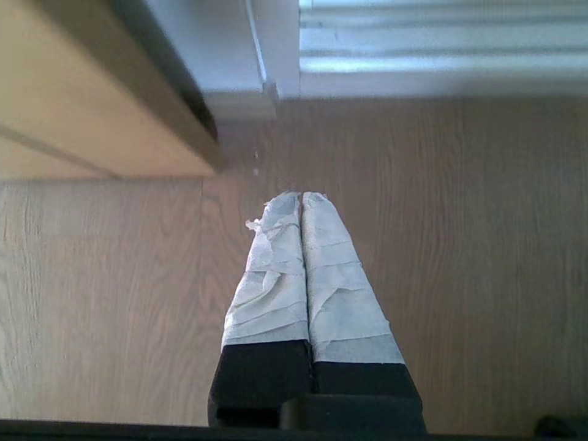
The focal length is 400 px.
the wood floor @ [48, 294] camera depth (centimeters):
61
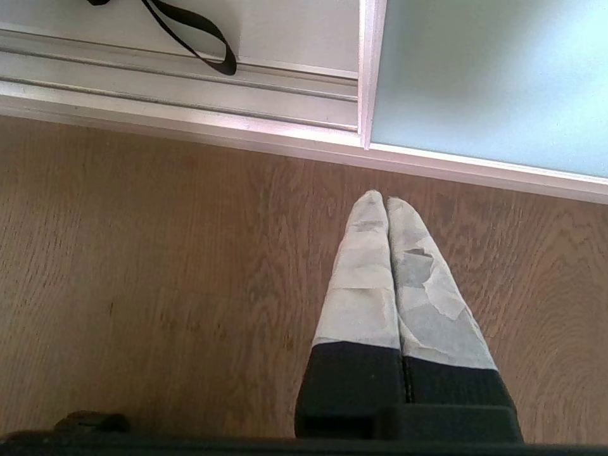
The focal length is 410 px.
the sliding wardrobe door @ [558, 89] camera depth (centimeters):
29
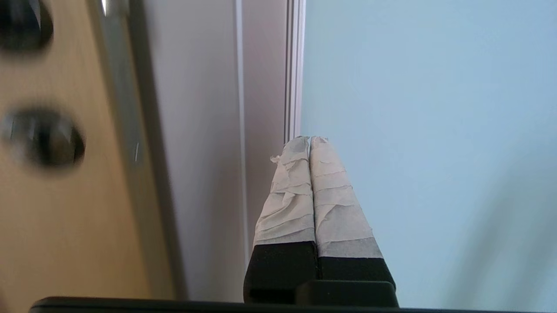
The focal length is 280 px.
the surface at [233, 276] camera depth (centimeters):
42
